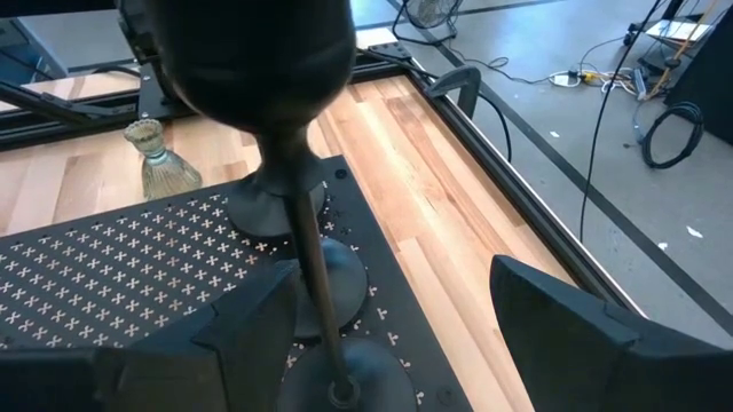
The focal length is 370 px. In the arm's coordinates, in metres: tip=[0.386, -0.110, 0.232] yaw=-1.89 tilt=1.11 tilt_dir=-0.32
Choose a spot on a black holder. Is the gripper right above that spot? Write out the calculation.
Black holder: at (305, 247)
Going straight down, the gripper lands at: (385, 383)
Gap right in the picture ≈ -0.023 m
Gap up in the picture ≈ -0.014 m (as if seen from straight overhead; perspective puts the point's pixel above the landing spot)
Picture right, in the arm's axes = (cos(yaw), sin(yaw)) = (cos(-1.89), sin(-1.89)) = (-0.314, -0.949)
Picture up, in the arm's axes = (-sin(yaw), cos(yaw)) = (0.949, -0.314)
Move = gap right * picture right + gap up * picture up = -0.023 * (-0.314, -0.949) + (-0.014) * (0.949, -0.314) = (-0.006, 0.026) m
Target = tip + move = (0.386, -0.110) + (-0.006, 0.026) = (0.380, -0.084) m
Length of the move = sqrt((-0.006)^2 + 0.026^2) = 0.027 m
Lined up (within 0.02 m)? 0.027 >= 0.02, so no
